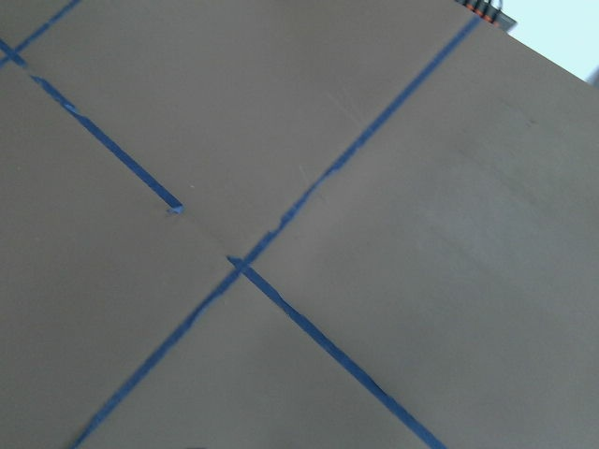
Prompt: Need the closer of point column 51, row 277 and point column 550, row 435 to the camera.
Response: That would be point column 550, row 435.

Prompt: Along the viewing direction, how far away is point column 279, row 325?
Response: About 40.9 centimetres.

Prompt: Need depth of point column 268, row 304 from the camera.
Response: 41.6 centimetres from the camera.

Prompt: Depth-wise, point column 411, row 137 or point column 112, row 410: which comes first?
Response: The nearer one is point column 112, row 410.

